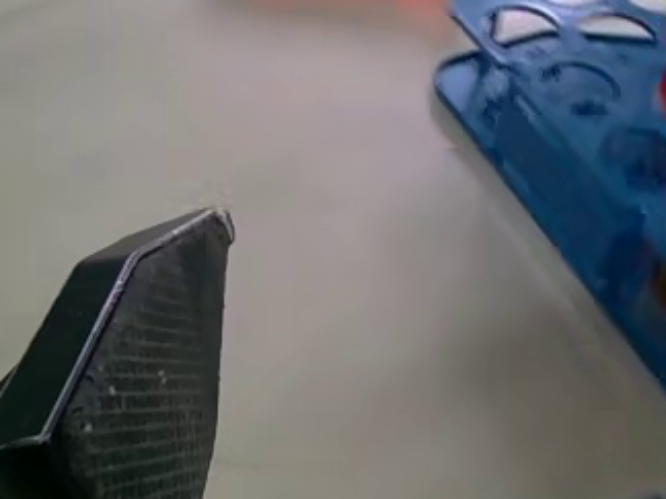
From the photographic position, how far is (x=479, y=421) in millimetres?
240

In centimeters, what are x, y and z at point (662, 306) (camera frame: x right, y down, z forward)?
(9.8, 1.7, 23.4)

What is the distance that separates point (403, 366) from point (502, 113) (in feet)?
0.30

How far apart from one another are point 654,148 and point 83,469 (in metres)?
0.22

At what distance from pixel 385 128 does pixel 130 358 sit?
0.800 feet

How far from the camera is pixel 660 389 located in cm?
24.8

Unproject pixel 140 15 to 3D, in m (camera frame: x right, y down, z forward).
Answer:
(-0.079, -0.098, 0.340)

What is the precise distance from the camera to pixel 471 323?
260 millimetres

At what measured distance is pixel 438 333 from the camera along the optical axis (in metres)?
0.26

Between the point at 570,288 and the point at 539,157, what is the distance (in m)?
0.05

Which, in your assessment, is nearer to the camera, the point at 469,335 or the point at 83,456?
the point at 83,456

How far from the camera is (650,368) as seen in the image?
0.807 ft

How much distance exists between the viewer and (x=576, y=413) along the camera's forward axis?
24.2 centimetres

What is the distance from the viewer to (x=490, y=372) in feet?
0.82

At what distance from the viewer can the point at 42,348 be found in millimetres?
71

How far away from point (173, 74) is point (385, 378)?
0.15 meters

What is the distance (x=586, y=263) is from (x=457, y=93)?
0.312 ft

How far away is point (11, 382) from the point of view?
69 millimetres

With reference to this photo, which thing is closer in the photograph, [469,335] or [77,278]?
[77,278]

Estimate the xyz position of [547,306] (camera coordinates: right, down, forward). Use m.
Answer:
(0.071, 0.019, 0.265)

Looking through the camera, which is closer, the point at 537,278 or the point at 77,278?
the point at 77,278
